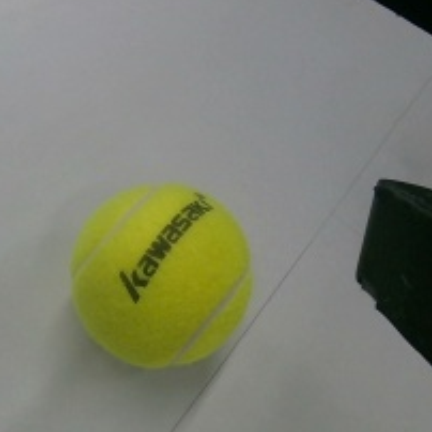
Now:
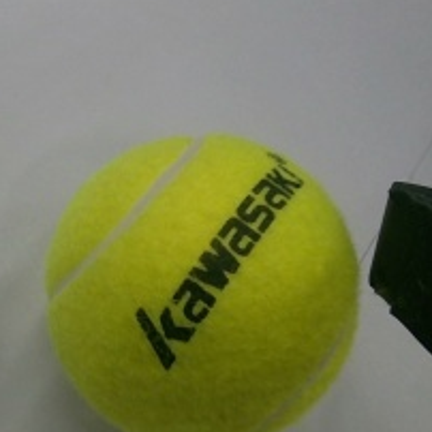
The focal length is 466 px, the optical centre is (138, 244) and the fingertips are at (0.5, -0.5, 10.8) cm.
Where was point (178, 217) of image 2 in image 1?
[141, 224]
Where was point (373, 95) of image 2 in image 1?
[303, 157]
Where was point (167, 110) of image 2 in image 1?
[149, 170]
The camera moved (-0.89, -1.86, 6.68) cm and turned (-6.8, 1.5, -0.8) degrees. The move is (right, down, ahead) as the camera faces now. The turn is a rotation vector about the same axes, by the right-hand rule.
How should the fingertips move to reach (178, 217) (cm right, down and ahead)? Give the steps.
Match in image 1: (141, 224)
Lens distortion: small
With the camera's turn undone = (141, 224) rotated by (6.8, -1.5, 0.8) degrees = (129, 168)
Shift in x = 129 - 178 = -49 px
Pixels from centre = 129 - 138 = -9 px
Depth = (focal length × move right - pixels from centre × move ahead) / shift = (466 × (-0.89) - (-9) × 6.68) / (-49) = (-414.74 - (-60.12)) / (-49) = -354.62 / (-49) = 7.2 cm
Right of the camera = (x - centre x) × depth / focal length = (178 - 138) × 7.2 / 466 = 0.6 cm
Down from the camera = (y - centre y) × depth / focal length = (217 - 244) × 7.2 / 466 = -0.4 cm
From the fingertips = (right, down, depth) - fingertips = (0.6, -0.4, 7.2) - (0.5, -0.5, 10.8) = (0.1, 0.1, -3.6) cm
Would the fingertips close on that exact spot? maybe
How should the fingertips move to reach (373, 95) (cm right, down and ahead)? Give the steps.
Match in image 1: (303, 157)
Lens distortion: small
With the camera's turn undone = (303, 157) rotated by (6.8, -1.5, 0.8) degrees = (296, 102)
Shift in x = 296 - 373 = -77 px
Pixels from centre = 296 - 138 = 158 px
Depth = (focal length × move right - pixels from centre × move ahead) / shift = (466 × (-0.89) - 158 × 6.68) / (-77) = (-414.74 - 1055.44) / (-77) = -1470.18 / (-77) = 19.1 cm
Right of the camera = (x - centre x) × depth / focal length = (373 - 138) × 19.1 / 466 = 9.6 cm
Down from the camera = (y - centre y) × depth / focal length = (95 - 244) × 19.1 / 466 = -6.1 cm
From the fingertips = (right, down, depth) - fingertips = (9.6, -6.1, 19.1) - (0.5, -0.5, 10.8) = (9.1, -5.6, 8.3) cm
Would the fingertips close on that exact spot? no
